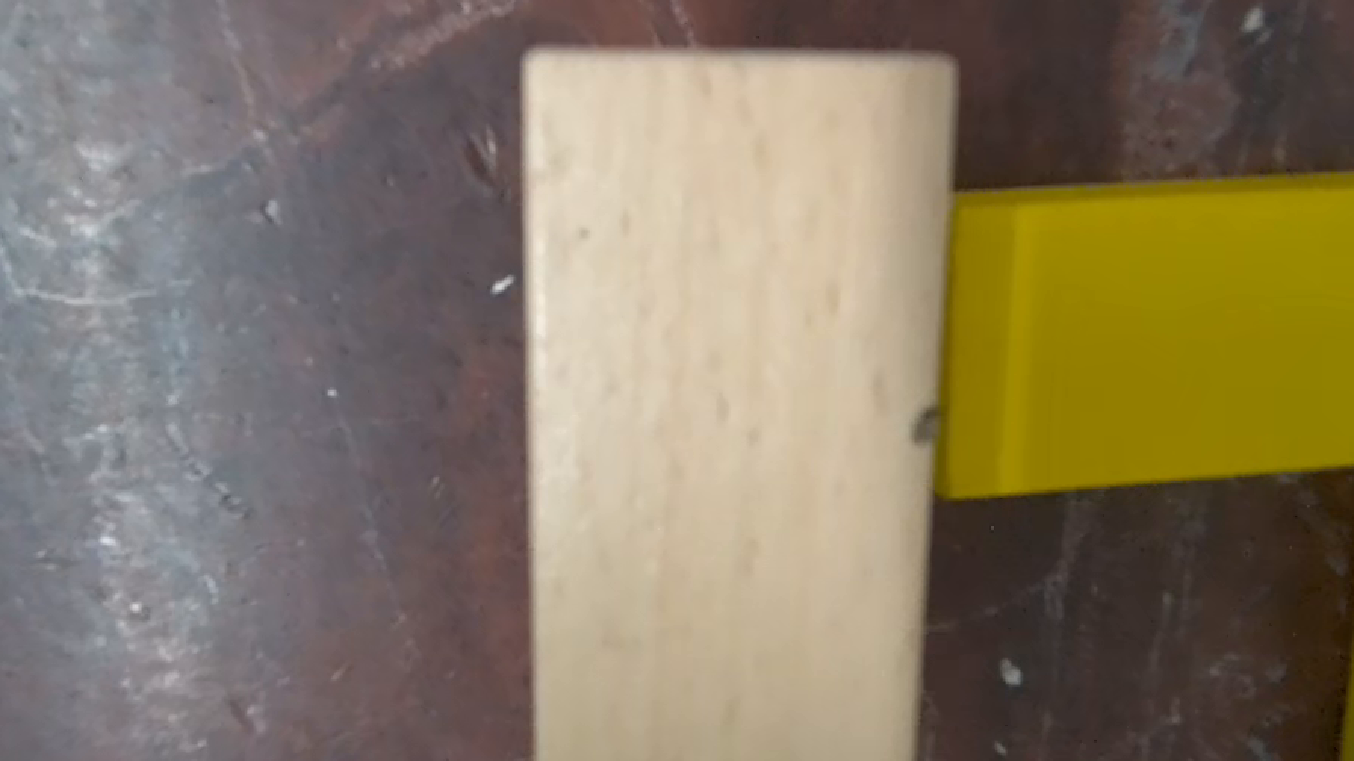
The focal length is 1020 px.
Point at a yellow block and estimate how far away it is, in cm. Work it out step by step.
Location: (1301, 321)
Endpoints: (1331, 174), (1346, 466)
Span in the image = √((1346 − 1331)² + (466 − 174)²) = 292 px
Real span ≈ 3.1 cm
Distance = focal length × real span / span in the image = 1020 × 3.1 / 292 = 10.8 cm
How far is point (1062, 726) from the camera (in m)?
0.138
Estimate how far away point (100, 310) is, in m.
0.110
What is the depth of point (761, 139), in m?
0.069
